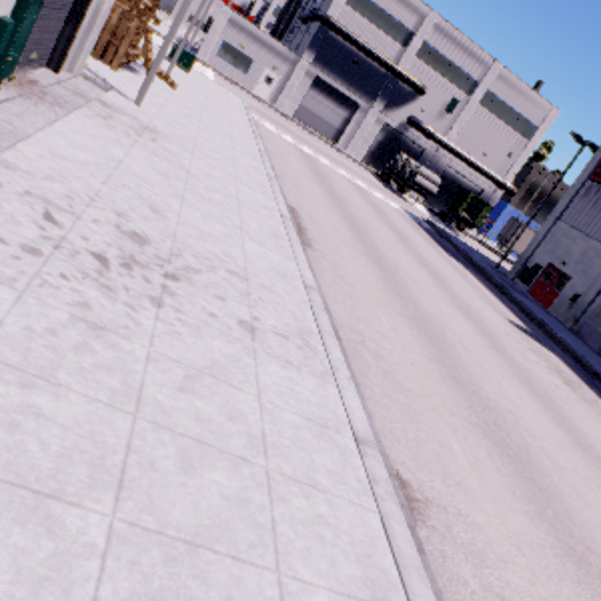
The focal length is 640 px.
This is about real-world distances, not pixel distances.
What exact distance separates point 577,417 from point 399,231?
16.6m

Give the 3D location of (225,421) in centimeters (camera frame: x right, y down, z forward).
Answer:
(-68, 116, 607)

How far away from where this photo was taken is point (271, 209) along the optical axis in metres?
16.5

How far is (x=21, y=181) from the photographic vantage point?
8680 millimetres

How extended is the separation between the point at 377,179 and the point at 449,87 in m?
12.8

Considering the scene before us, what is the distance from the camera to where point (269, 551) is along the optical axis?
473 centimetres

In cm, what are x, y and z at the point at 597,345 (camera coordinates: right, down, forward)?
(1584, 243, 3266)

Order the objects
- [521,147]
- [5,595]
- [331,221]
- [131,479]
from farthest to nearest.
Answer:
1. [521,147]
2. [331,221]
3. [131,479]
4. [5,595]

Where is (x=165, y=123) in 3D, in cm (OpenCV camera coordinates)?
(-370, -493, 1879)

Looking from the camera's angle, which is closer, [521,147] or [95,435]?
[95,435]

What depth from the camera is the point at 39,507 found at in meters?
3.99

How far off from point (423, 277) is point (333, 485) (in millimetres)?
17558

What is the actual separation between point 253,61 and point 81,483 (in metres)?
60.7

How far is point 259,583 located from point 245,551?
0.28 meters

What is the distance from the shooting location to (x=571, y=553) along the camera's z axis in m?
8.42

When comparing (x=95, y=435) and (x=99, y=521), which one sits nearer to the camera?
(x=99, y=521)

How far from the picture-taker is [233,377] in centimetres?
698

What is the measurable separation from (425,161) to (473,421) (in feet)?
188

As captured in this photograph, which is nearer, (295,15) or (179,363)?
(179,363)

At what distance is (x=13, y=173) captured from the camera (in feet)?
28.8

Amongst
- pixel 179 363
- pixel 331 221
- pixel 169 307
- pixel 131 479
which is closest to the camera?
pixel 131 479

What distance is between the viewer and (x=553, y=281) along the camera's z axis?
38.7 meters

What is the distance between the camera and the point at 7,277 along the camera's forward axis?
20.6ft
